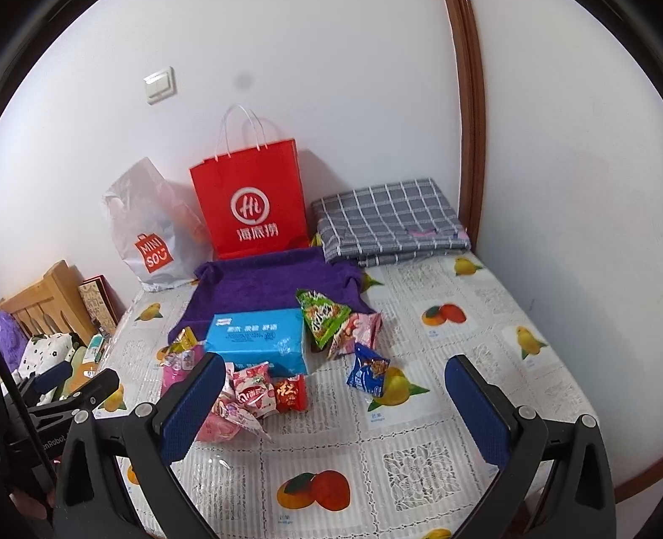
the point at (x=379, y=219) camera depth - 24 inches.
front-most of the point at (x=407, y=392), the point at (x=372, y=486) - The point at (x=372, y=486).
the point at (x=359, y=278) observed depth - 18 inches.
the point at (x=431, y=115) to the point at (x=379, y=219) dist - 13 inches.
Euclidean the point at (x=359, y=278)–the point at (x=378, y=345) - 5 inches.
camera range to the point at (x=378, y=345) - 15 inches.
